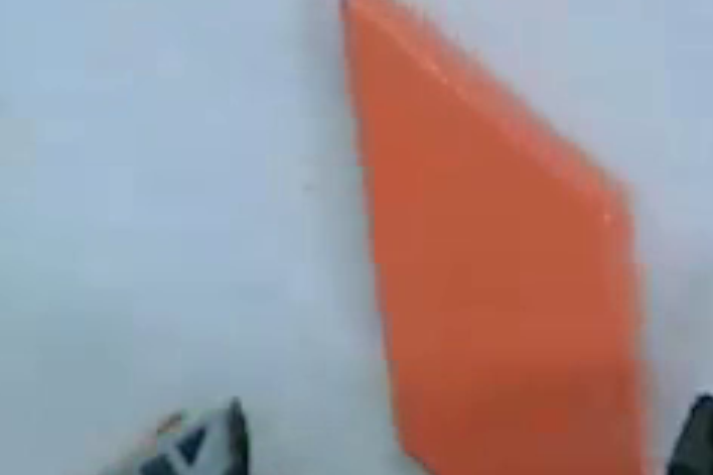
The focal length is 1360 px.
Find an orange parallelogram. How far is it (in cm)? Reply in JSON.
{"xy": [503, 231], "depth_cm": 13.0}
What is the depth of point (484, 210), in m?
0.130
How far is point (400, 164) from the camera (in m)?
0.133
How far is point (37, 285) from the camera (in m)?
0.157
